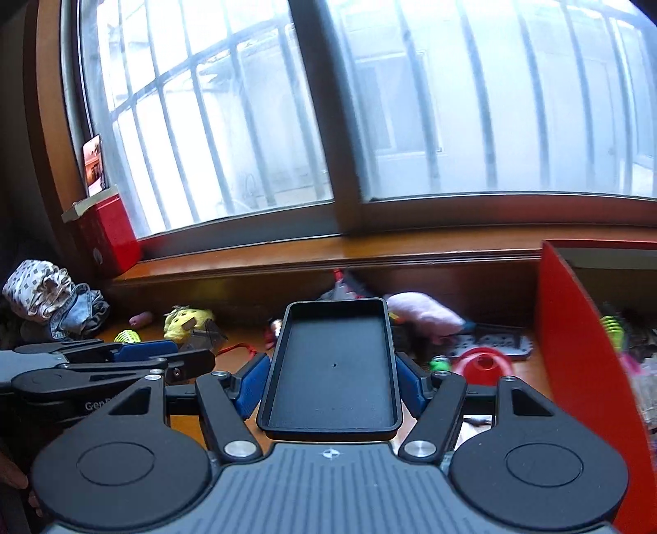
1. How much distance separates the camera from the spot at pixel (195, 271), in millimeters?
The camera is 500 mm from the spot at pixel (195, 271).
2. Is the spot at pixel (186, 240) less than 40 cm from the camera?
no
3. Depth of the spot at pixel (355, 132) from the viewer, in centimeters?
It's about 42.2 cm away.
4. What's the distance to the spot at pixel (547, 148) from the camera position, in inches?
Roughly 17.2 in from the viewpoint.
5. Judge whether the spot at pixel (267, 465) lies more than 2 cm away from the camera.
yes
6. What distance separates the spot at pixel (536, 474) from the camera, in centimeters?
The camera is 4.1 cm from the spot at pixel (536, 474).
